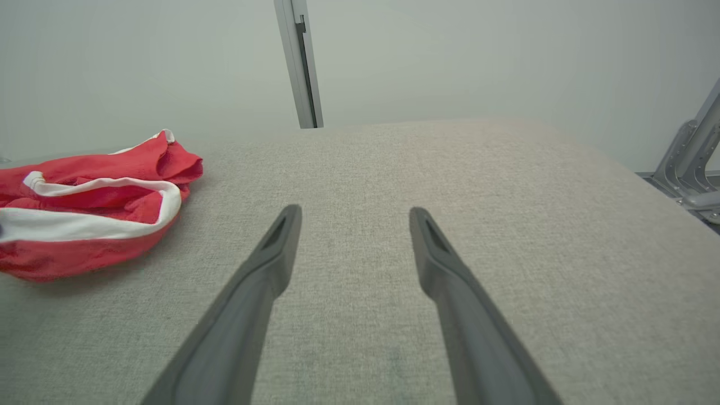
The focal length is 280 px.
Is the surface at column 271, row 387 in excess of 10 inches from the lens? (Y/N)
N.
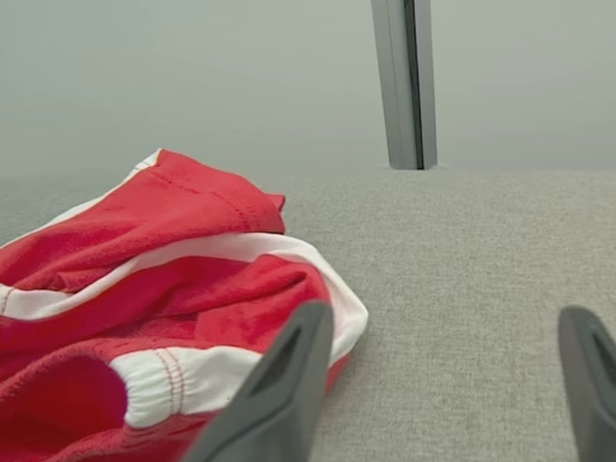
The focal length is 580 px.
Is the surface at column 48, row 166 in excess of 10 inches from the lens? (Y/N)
Y.
